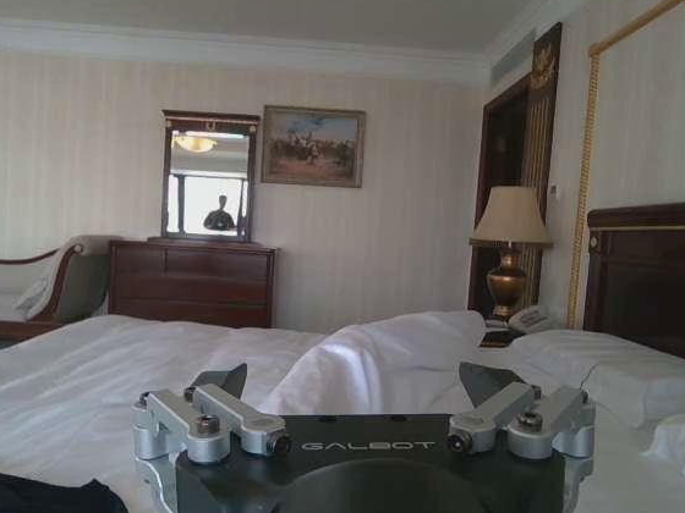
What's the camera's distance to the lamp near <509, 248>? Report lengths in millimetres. 2646 mm
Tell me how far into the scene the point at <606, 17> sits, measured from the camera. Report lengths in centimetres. 229.2 cm
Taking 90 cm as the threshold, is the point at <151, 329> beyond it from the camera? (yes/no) yes
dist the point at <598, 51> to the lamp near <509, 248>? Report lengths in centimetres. 103.0 cm
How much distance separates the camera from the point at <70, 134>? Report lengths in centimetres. 369.6 cm
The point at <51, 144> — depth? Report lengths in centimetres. 368.9 cm
